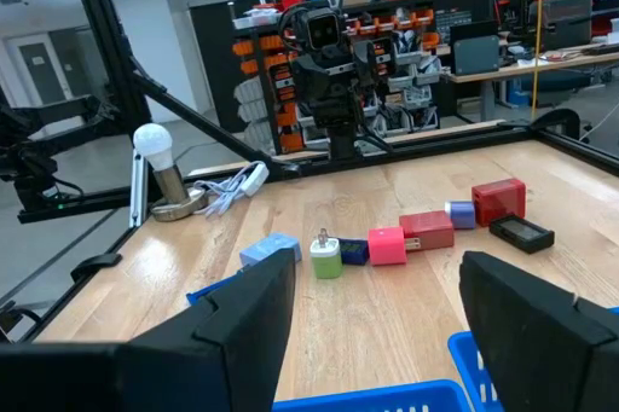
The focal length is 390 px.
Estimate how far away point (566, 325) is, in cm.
6.3
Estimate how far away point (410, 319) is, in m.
0.341
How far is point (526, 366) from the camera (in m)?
0.074
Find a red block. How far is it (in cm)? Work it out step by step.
Position in the image: (498, 196)
Endpoints: (475, 206), (525, 196)
Size in the image = sqrt((525 - 475)^2 + (206 - 196)^2) = 51 px
Actual size ≈ 5.8 cm
Distance from the camera = focal length * actual size / size in the image = 390 * 5.8 / 51 = 44.4 cm
